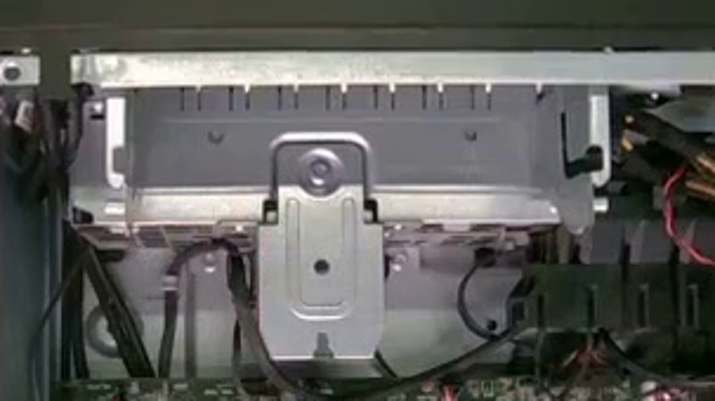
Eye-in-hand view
**Guess how far the metal bracket at 322,232 is from the lens. Measure in cm. Roughly is fine. Return JSON.**
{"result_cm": 36}

**How wide is the metal bracket at 322,232 where the fingers would close on it in cm? Roughly is fine. Return JSON.**
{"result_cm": 5}

**Can u tell how long the metal bracket at 322,232 is
Measure in cm. Roughly is fine. Return JSON.**
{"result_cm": 9}

